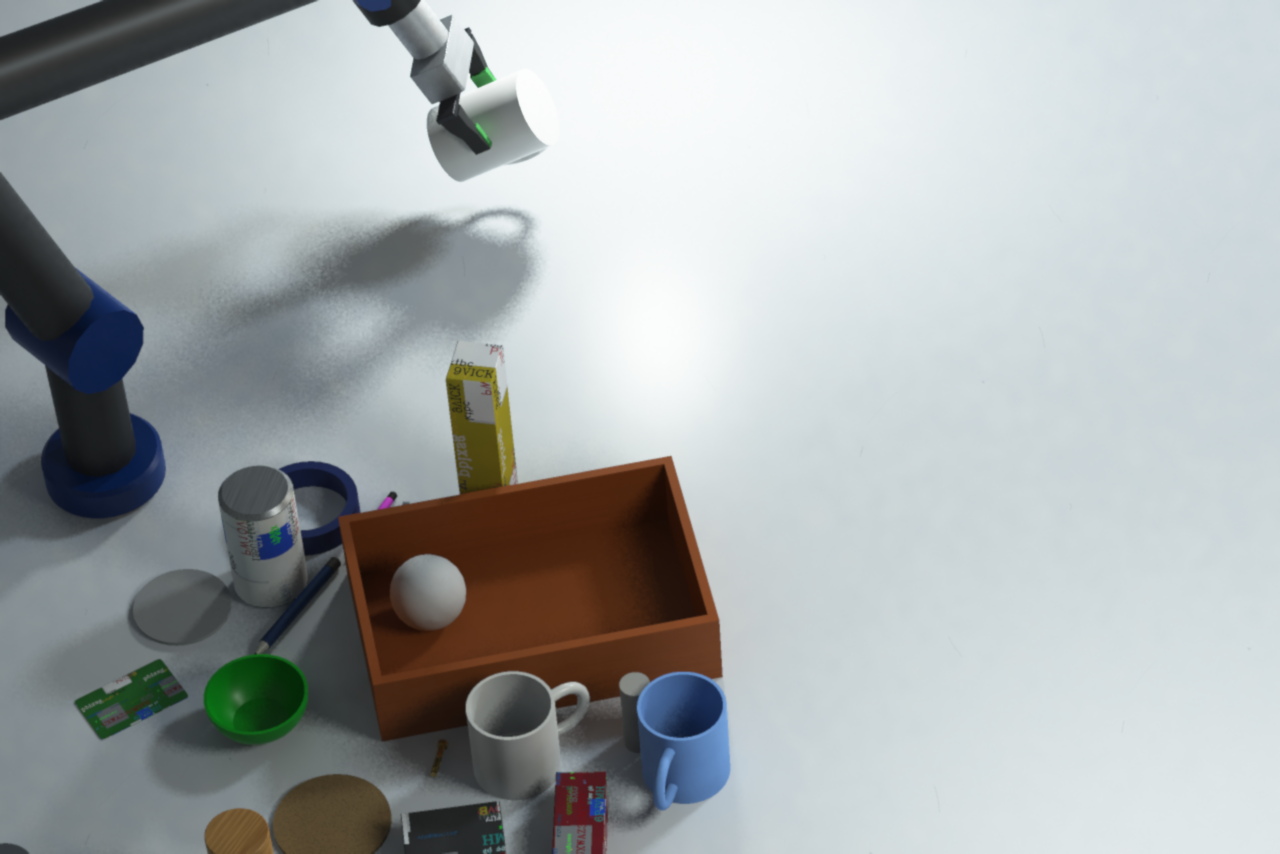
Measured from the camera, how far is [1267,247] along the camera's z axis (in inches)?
152.75

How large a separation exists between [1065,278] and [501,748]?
0.799 metres

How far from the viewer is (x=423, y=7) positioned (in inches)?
149.31

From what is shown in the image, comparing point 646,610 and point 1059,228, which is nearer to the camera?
point 646,610

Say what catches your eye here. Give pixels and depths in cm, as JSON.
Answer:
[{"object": "can", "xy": [263, 536], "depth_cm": 355.6}, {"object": "bowl", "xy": [256, 698], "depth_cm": 355.0}]

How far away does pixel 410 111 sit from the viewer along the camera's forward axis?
4.080m

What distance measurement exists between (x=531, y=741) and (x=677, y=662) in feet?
0.567

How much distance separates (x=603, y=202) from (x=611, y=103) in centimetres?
14.4

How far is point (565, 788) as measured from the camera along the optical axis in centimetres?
342.1

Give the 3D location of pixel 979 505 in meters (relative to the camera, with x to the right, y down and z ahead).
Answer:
(0.305, 0.070, 3.669)

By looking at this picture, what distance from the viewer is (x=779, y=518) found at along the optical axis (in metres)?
3.671

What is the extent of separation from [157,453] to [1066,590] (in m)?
0.832

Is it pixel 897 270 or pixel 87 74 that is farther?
pixel 897 270

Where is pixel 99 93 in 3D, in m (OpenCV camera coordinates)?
(-0.545, -0.336, 4.124)

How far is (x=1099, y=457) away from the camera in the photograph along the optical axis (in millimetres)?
3702

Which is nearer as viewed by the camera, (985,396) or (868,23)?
(985,396)

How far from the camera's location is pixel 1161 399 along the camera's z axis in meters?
3.748

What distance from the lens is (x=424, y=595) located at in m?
3.549
